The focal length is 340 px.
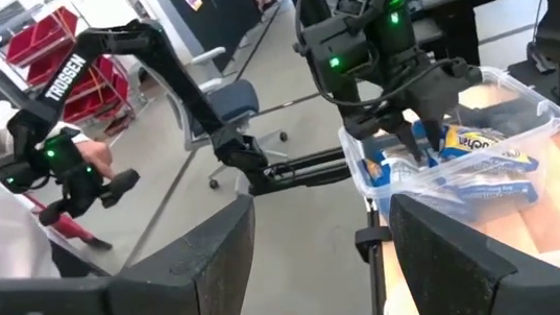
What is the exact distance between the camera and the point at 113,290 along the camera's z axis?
0.036 meters

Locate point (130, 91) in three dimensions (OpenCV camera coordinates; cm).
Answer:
(-203.5, -90.9, 469.4)

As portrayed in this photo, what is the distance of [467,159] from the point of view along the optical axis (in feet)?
1.332

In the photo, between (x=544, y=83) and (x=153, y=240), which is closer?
(x=544, y=83)

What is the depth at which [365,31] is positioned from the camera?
1.286ft

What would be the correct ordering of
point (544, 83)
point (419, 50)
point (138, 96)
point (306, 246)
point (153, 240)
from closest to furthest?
point (419, 50)
point (544, 83)
point (306, 246)
point (153, 240)
point (138, 96)

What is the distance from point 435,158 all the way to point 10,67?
17.996 ft

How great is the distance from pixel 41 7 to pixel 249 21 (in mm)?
2684

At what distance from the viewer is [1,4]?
4.197 meters

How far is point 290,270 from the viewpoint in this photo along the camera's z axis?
164.6cm

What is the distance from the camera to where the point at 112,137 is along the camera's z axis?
14.832ft

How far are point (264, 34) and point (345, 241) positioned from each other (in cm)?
411.0

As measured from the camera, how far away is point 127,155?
3.779 metres

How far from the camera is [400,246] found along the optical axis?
9.7 cm

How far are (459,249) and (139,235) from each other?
8.768ft

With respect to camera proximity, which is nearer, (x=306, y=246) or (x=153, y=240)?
(x=306, y=246)

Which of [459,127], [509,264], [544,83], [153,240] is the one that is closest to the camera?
[509,264]

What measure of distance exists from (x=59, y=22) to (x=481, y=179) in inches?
195.36

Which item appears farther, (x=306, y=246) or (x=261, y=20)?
(x=261, y=20)

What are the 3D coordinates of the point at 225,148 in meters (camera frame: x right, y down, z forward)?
(-0.108, -0.018, 0.691)

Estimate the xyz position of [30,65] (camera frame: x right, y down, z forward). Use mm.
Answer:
(-3167, -1178, 4387)

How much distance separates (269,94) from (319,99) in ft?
2.241

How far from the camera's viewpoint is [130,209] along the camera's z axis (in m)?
2.803
